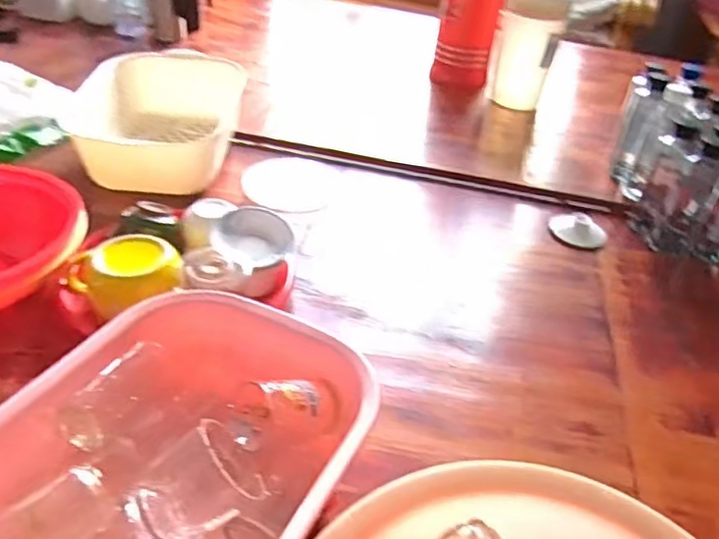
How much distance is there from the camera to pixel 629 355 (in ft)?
2.324

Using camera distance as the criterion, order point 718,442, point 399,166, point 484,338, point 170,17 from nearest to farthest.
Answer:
1. point 718,442
2. point 484,338
3. point 399,166
4. point 170,17

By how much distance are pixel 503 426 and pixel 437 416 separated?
66mm

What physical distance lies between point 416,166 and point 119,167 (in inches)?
18.22

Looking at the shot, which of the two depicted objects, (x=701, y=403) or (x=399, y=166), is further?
(x=399, y=166)

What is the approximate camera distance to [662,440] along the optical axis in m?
0.613

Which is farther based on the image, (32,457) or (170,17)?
(170,17)

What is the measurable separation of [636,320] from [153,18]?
113.8 cm

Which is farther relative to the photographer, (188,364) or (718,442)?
(718,442)

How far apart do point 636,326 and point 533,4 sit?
2.169 ft

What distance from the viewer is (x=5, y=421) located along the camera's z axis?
44.9 centimetres

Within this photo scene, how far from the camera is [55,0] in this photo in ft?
4.530

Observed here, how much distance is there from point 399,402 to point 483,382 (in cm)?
9.8

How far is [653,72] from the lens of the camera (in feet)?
3.189

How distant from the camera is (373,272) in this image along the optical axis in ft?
2.721

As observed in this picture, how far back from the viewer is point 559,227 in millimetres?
917

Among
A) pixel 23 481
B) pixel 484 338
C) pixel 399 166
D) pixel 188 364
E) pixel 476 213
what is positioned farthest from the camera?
pixel 399 166

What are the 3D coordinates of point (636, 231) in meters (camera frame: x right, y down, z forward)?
(0.419, -0.058, 0.924)

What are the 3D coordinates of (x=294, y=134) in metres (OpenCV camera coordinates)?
(-0.112, -0.234, 1.075)

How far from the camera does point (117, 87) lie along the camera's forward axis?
38.94 inches

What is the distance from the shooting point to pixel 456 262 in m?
0.852

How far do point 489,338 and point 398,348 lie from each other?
0.110 meters

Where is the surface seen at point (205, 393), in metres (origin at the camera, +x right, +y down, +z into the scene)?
(-0.134, 0.108, 0.553)
